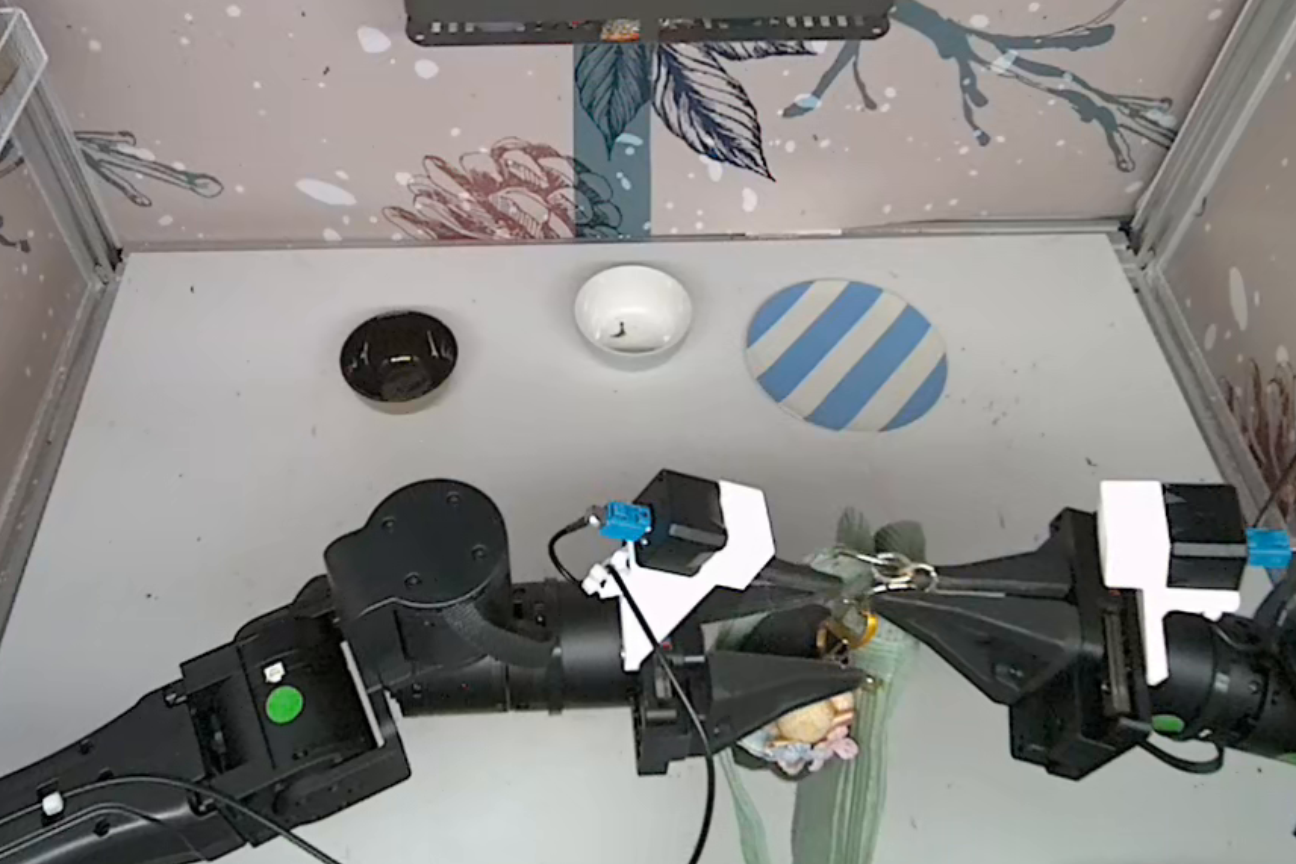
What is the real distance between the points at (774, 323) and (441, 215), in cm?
39.6
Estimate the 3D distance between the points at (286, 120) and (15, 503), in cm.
46.8
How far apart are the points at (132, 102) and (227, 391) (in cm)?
31.6
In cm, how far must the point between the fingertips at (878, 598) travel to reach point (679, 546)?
12.6
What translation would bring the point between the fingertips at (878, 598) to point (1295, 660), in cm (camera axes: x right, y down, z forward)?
15.2, 1.3, -4.9
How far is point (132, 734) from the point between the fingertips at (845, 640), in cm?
31.1
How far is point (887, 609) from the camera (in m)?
0.483
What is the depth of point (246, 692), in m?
0.459
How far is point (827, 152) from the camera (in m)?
1.230
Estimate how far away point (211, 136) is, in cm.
117.7
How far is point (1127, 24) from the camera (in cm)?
110.2
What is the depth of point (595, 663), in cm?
47.2
